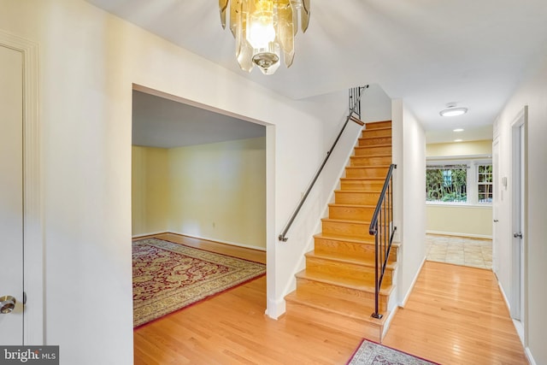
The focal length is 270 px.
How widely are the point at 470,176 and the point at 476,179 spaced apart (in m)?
0.16

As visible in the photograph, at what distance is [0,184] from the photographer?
3.75ft

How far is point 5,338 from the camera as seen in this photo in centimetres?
116

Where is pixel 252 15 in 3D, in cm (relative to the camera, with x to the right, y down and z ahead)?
(-8, -62, 101)

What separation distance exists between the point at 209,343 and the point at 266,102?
223 cm

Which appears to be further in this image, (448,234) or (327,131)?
(448,234)

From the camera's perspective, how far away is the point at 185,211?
6.93 m

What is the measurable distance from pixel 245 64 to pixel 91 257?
124cm

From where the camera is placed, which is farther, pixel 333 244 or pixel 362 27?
pixel 333 244

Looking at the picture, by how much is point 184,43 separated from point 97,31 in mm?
516

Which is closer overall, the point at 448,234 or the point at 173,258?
the point at 173,258

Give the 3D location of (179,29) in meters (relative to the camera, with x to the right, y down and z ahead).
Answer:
(-0.56, -0.92, 1.64)

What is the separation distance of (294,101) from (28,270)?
2625 mm

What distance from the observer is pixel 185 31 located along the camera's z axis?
5.43 feet

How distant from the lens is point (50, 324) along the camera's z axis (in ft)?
4.17

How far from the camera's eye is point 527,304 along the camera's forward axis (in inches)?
82.5

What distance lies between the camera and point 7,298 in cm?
116

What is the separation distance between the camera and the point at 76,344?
1358 millimetres

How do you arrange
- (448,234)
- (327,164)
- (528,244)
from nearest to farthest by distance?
(528,244) → (327,164) → (448,234)

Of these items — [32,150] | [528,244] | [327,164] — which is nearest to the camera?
[32,150]

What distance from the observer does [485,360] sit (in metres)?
2.08

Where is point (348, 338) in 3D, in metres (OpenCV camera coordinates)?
(0.66, 1.37, 2.38)

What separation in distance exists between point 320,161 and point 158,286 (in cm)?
268
